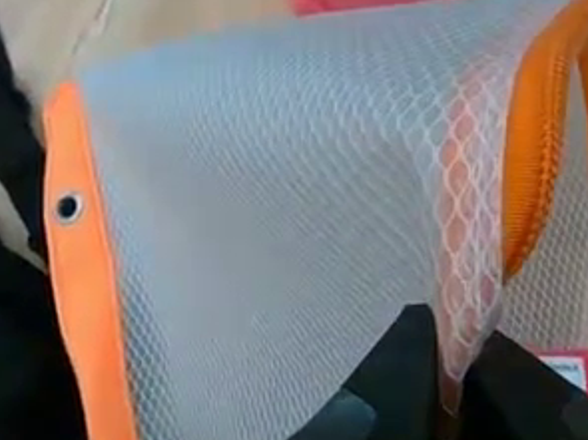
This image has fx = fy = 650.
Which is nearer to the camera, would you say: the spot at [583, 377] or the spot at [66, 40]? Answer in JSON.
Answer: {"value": "spot at [583, 377]"}
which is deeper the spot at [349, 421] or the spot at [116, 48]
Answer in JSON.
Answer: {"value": "spot at [116, 48]"}
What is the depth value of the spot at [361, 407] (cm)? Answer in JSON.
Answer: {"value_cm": 6.8}
